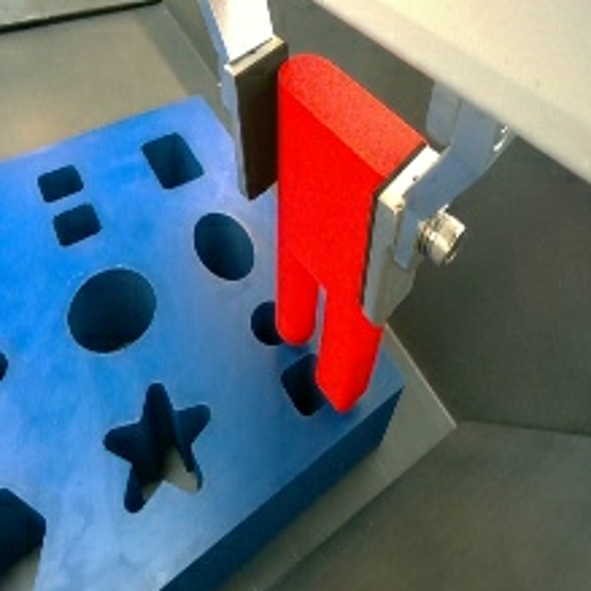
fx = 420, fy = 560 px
Work out which of point x=95, y=168 and point x=368, y=489 is closer to the camera.
point x=368, y=489

Of point x=109, y=17 and point x=449, y=122, which has the smaller depth?
point x=449, y=122

If you stretched a string from point x=93, y=279 straight to point x=95, y=168, how long would it be?
72 mm

Checking: how far is point x=125, y=60 from my camera right now?
436 mm

How long would a straight line from point x=114, y=414 to point x=449, y=122 be?
165 mm

Camera-to-point x=114, y=414 range?
188 mm

